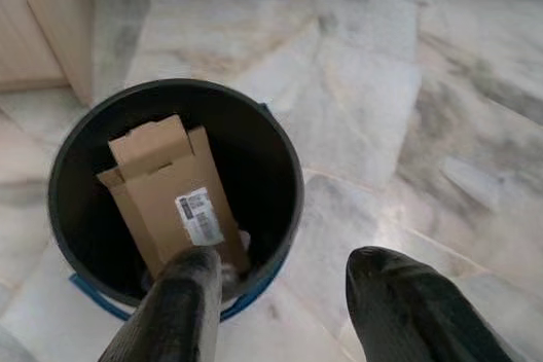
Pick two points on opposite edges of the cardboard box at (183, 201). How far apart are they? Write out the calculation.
Actual size ~ 14.7 cm
Edges: (125, 221), (222, 188)
Apparent size = sqrt((222 - 125)**2 + (221 - 188)**2) = 102 px
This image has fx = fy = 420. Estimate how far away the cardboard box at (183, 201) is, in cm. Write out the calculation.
Distance = focal length * actual size / apparent size = 420 * 14.7 / 102 = 60.5 cm
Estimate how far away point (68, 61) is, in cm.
71.7
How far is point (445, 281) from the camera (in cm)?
7.2
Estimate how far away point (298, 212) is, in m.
0.450
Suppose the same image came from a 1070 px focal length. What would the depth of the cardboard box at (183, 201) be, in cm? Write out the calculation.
Distance = focal length * actual size / apparent size = 1070 * 14.7 / 102 = 154.2 cm
